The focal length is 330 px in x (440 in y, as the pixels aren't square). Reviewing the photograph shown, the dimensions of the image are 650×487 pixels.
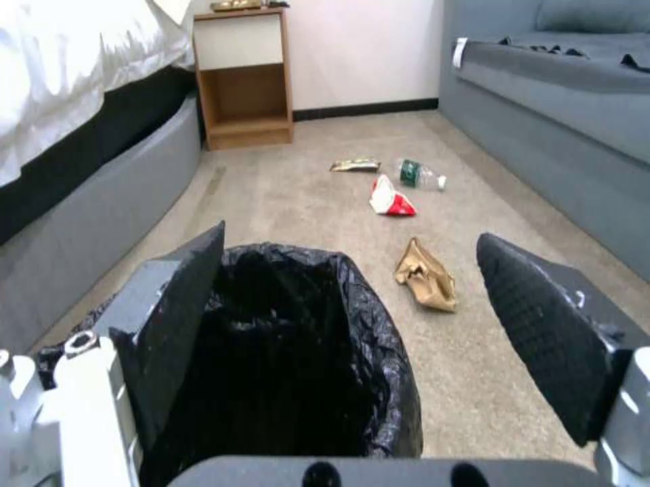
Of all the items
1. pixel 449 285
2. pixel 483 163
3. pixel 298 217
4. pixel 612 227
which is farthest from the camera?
pixel 483 163

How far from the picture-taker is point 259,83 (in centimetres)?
168.0

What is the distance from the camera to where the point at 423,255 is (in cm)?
73.1

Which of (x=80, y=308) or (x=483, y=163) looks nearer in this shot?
(x=80, y=308)

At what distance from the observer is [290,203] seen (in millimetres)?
1099

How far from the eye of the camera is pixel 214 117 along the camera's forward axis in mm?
1593

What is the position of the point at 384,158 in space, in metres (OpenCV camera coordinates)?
(0.247, -0.258, 1.358)

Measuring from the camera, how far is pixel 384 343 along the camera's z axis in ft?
0.786

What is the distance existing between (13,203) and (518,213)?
3.910 ft

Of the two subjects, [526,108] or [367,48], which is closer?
[526,108]

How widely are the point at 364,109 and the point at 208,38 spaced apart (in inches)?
34.23

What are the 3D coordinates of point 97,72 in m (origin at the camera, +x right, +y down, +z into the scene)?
(-0.509, -0.284, 0.728)

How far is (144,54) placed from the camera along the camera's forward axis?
100.6cm

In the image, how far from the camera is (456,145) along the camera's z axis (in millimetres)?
1429

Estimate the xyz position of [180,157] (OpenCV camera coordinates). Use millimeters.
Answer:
(-515, -227, 1172)

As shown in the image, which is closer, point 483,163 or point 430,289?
point 430,289

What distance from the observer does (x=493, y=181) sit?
3.734 feet

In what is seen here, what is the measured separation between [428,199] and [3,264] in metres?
1.043

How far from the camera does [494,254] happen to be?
4.90 inches

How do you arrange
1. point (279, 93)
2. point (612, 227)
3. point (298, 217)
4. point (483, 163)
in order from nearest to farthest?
point (612, 227) < point (298, 217) < point (483, 163) < point (279, 93)

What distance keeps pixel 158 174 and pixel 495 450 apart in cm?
103.8

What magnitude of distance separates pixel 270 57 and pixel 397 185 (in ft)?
2.389

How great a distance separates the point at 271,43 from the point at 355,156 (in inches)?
20.40
